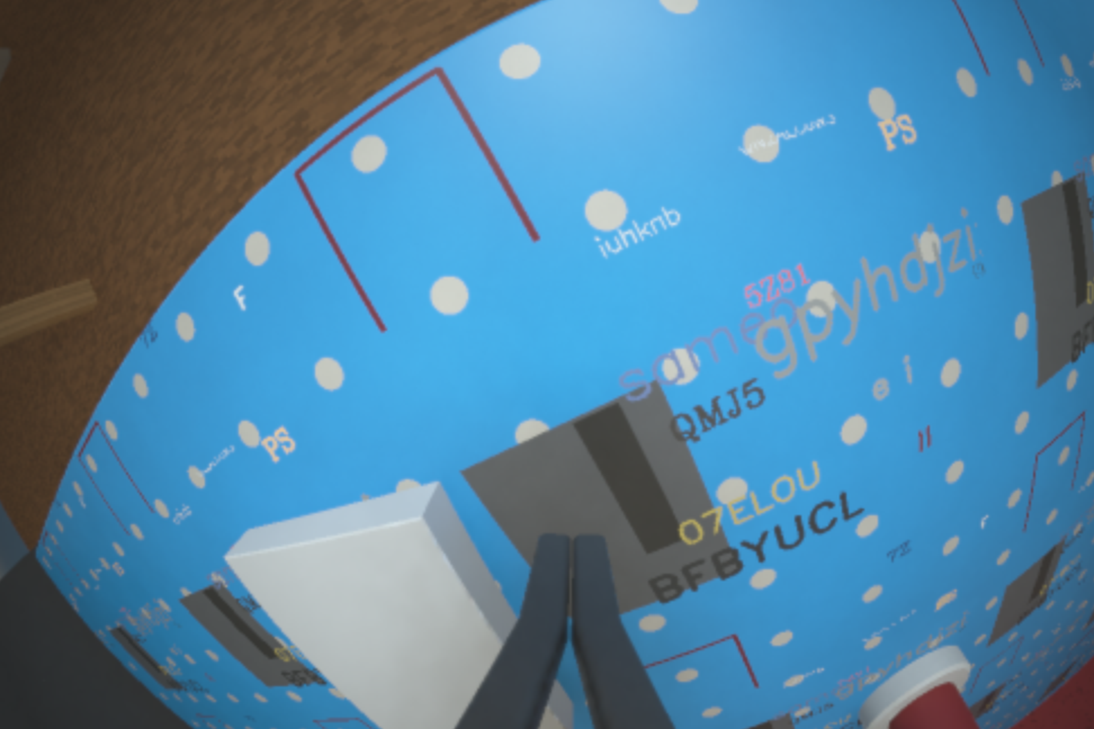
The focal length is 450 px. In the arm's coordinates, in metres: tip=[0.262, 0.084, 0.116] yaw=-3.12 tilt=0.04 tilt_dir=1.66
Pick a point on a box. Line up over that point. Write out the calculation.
Box: at (390, 608)
Spot straight below the gripper: (573, 475)
Error right in the image ≈ -0.065 m
Error up in the image ≈ -0.048 m
Image right, in the arm's axes = (cos(yaw), sin(yaw)) = (cos(-3.12), sin(-3.12)) = (-1.000, -0.022)
Image up, in the arm's axes = (-sin(yaw), cos(yaw)) = (0.022, -1.000)
Move = error right * image right + error up * image up = -0.065 * (-1.000, -0.022) + (-0.048) * (0.022, -1.000) = (0.064, 0.049) m
Target = tip + move = (0.262, 0.084) + (0.064, 0.049) = (0.326, 0.133) m
Length of the move = sqrt(0.064^2 + 0.049^2) = 0.081 m
Lined up already (within 0.02 m)? 0.081 >= 0.02, so no
